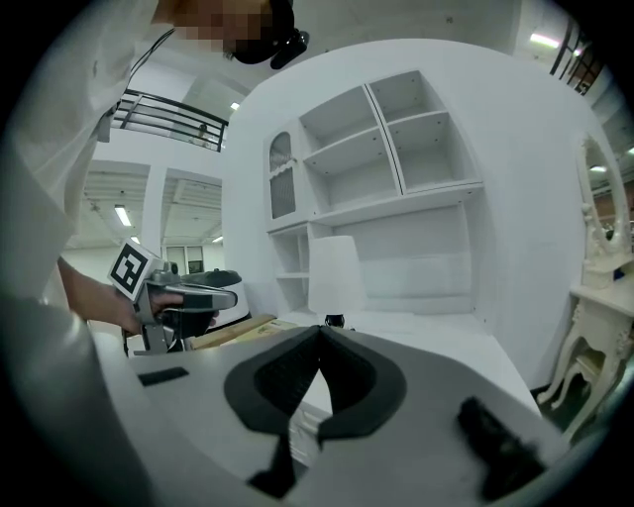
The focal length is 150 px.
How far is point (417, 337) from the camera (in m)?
0.453
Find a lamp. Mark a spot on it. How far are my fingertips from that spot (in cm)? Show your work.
Where the fingertips would meet: at (309, 323), depth ≈ 10.7 cm
Lamp: at (332, 278), depth ≈ 32.9 cm
Ahead = object depth - fingertip depth = 32.9 - 10.7 = 22.2 cm
Right of the fingertips ≈ 3.7 cm
Down from the fingertips ≈ 0.4 cm
Total distance = √(ahead² + right² + down²) = √(22.2² + 3.7² + 0.4²) = 22.5 cm
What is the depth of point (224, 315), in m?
1.006
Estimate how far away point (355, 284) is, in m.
0.329
